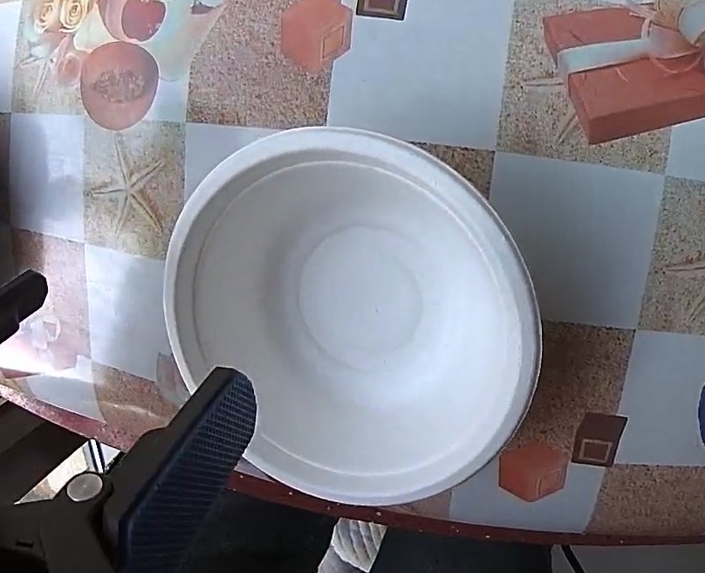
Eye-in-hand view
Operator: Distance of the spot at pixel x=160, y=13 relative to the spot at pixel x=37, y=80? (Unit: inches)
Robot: 3.5
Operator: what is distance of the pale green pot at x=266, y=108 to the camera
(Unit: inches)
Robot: not in frame
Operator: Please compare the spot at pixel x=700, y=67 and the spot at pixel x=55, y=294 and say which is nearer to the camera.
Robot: spot at pixel x=700, y=67
